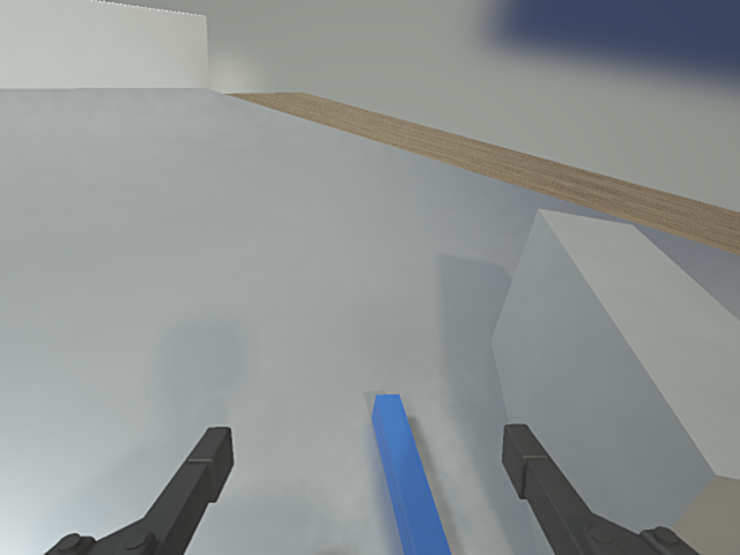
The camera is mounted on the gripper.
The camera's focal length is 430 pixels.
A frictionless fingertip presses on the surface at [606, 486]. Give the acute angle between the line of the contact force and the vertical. 90 deg
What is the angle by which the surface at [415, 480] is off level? 0 deg
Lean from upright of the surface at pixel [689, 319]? 90 deg
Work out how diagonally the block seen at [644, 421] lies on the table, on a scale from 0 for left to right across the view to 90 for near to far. 84 deg
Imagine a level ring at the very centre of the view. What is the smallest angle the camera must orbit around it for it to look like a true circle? 60 deg
